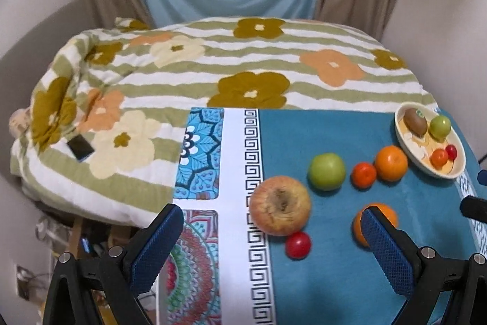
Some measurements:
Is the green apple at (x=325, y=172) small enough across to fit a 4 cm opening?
no

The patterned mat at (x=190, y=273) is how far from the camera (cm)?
about 21.2 cm

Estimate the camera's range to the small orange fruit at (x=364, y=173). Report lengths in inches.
about 11.3 in

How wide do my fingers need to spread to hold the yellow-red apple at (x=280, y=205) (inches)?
about 2.7 in

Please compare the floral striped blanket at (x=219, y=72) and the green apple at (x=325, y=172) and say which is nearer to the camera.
the green apple

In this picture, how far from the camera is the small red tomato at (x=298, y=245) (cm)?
about 22.6 cm

